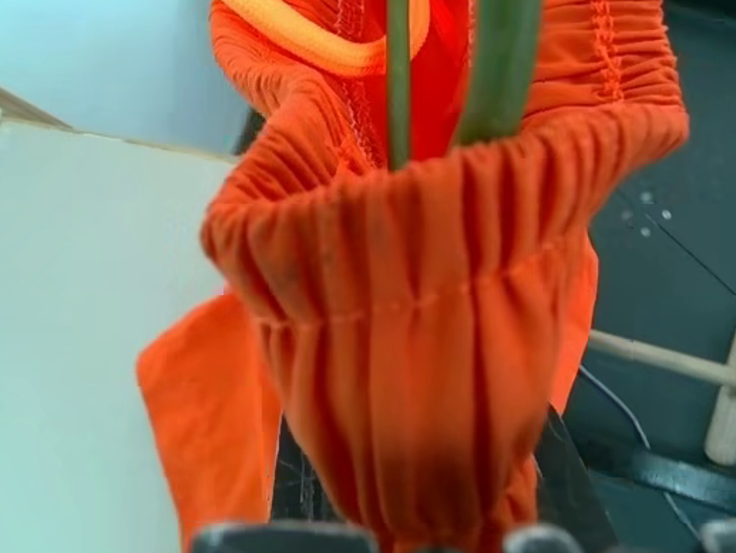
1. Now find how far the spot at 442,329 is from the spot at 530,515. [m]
About 0.025 metres.
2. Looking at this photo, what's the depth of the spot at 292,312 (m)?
Estimated at 0.078 metres.
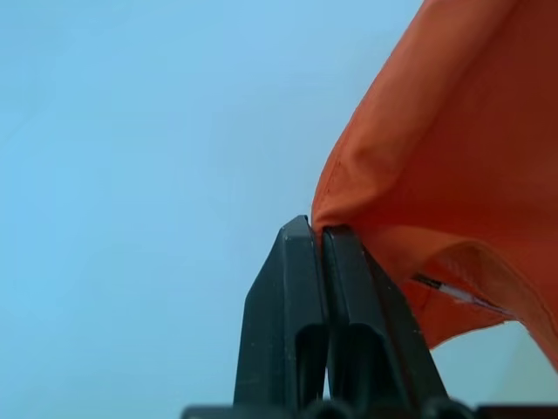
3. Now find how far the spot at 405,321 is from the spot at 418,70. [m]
About 0.059 metres.
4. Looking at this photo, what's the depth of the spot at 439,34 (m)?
Estimated at 0.080 metres.
